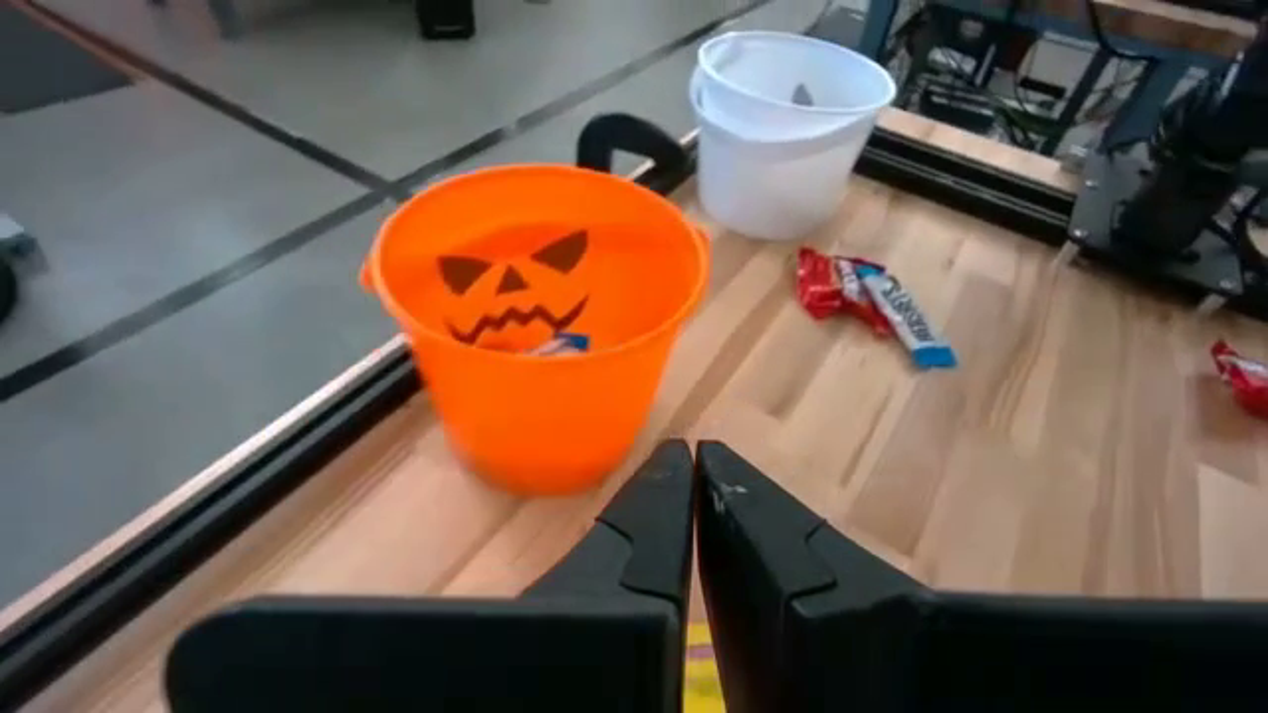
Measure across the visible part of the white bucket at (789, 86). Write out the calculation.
Physical span ≈ 14.4 cm
Opposite edges: (700, 85), (894, 85)
Apparent span = 894 - 700 = 194 px
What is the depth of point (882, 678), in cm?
4.4
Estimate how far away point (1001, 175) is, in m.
0.597
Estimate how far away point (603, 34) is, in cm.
326.1
